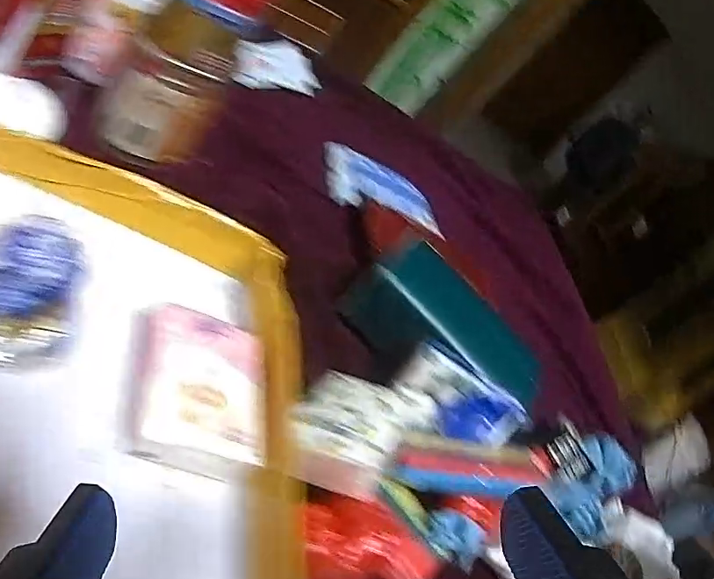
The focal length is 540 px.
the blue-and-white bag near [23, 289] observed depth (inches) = 7.9
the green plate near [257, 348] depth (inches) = Not in frame.
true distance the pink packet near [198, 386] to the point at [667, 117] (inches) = 207.5
